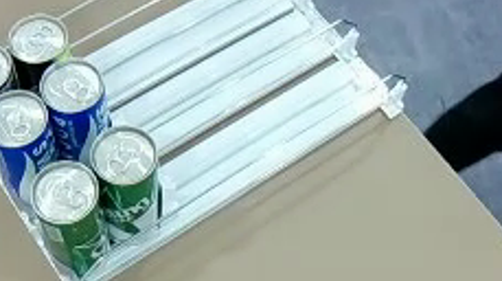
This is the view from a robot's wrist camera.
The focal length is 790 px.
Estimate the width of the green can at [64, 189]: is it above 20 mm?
yes

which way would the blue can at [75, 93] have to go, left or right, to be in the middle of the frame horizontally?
right

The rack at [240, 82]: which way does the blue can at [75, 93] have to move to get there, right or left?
right

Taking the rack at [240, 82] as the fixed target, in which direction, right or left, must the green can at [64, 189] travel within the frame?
right

